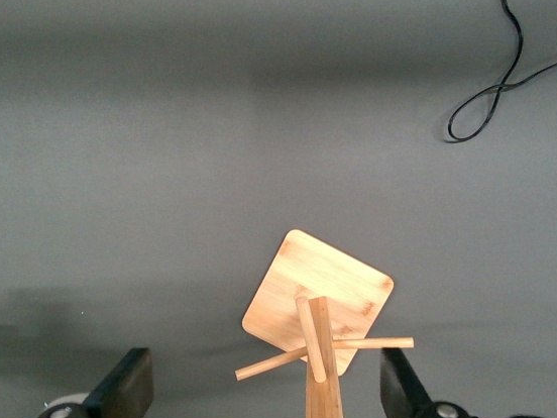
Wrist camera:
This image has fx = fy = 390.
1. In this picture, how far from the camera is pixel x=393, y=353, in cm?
14.0 cm
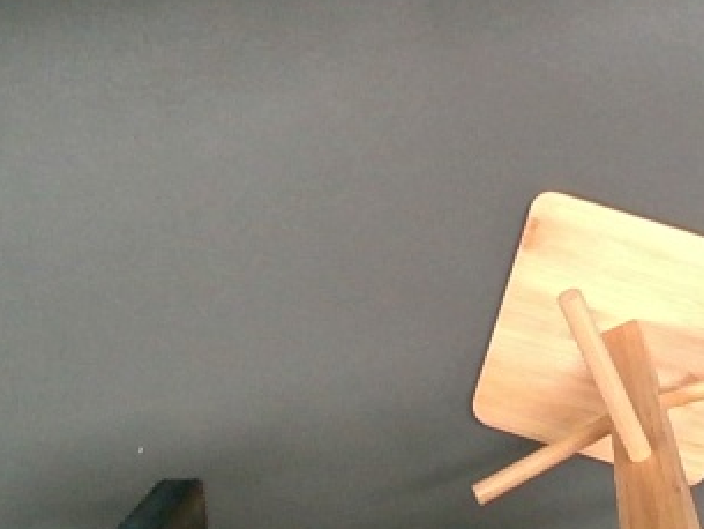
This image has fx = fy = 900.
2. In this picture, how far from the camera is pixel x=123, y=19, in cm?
62.9 cm
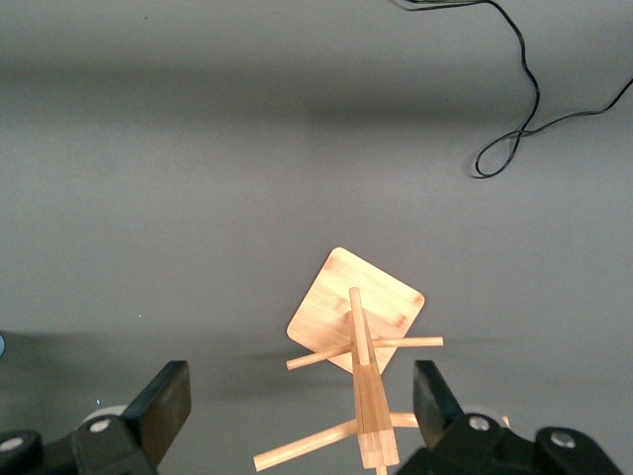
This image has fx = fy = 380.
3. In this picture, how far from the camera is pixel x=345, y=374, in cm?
60.7 cm
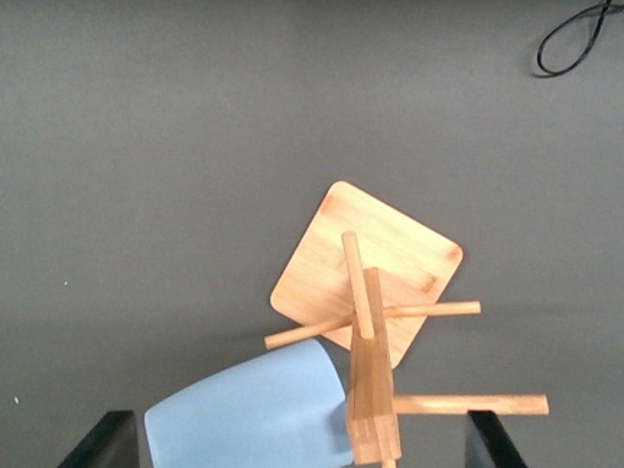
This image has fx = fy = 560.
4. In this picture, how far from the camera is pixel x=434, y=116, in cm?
59.7 cm
